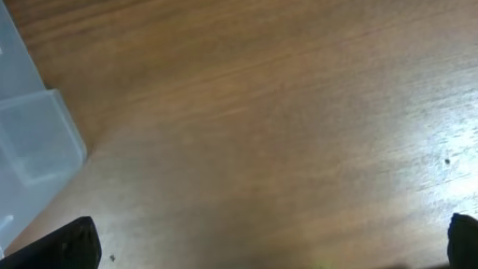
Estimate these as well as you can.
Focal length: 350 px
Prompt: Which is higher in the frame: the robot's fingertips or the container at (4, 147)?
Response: the container at (4, 147)

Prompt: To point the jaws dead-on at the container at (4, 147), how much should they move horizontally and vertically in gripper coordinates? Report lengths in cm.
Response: left 23.6 centimeters, down 9.0 centimeters

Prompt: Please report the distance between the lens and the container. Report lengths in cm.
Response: 31.1 centimeters

